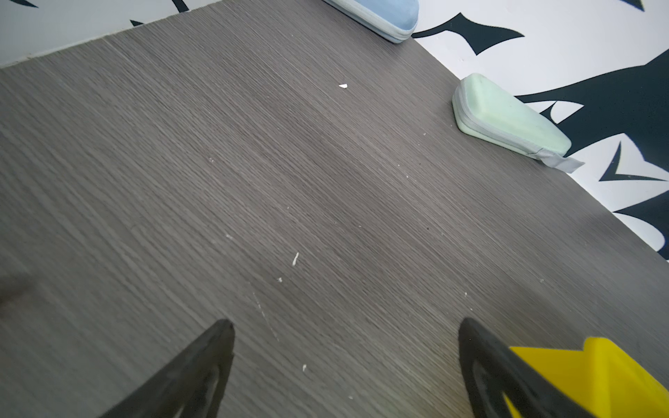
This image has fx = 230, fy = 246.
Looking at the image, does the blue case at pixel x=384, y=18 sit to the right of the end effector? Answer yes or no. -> yes
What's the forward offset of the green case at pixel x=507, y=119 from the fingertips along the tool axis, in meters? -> 0.262 m in the pointing direction.
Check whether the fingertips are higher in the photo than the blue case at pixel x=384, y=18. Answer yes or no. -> No.
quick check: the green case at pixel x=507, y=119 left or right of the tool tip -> Easy: right.
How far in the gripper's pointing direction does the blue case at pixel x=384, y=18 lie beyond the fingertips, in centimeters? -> 35.3 cm along the approach axis.
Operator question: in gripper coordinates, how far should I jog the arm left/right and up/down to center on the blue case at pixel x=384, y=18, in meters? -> Go 0.073 m right and 0.160 m up.
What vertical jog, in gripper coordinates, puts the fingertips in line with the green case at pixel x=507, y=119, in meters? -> You'd move 0.041 m up.
